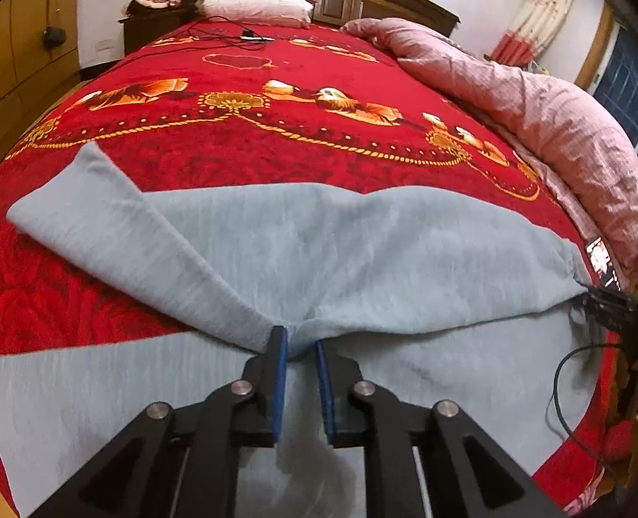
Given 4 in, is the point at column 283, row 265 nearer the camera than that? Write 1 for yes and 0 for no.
0
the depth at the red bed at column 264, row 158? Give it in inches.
It's roughly 8.2 in from the lens.
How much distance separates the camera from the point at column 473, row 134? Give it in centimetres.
Estimated at 45.0 cm.
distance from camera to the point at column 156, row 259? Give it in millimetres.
Roughly 110 mm.
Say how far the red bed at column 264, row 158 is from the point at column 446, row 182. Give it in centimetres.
Best guess: 19.4 cm.
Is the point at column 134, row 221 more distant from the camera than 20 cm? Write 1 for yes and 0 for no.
0
